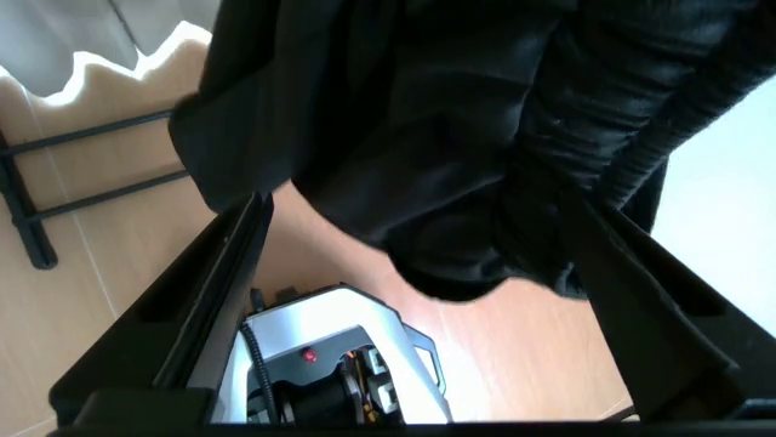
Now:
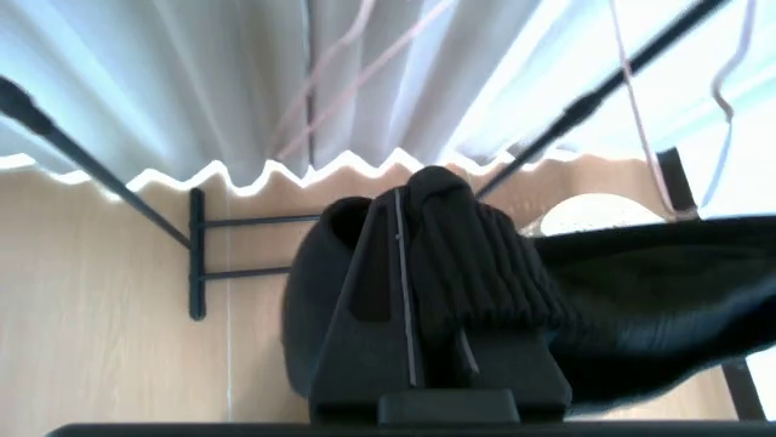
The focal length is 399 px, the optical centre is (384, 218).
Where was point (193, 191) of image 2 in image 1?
out of view
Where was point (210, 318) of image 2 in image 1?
[65, 262]
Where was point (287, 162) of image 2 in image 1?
[103, 50]
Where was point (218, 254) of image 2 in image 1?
[46, 184]
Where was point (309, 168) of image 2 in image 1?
[138, 53]
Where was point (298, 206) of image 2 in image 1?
[139, 105]
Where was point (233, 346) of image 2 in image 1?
[107, 285]
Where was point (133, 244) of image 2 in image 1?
out of view
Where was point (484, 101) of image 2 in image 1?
out of view
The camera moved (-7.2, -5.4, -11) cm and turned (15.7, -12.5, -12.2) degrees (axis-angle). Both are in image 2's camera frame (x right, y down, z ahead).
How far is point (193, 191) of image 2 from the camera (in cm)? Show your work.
Same point in image 1: out of view, so can't triangulate
Depth ~ 124.5 cm
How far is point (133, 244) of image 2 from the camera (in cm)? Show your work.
Same point in image 1: out of view, so can't triangulate
Depth ~ 116.8 cm
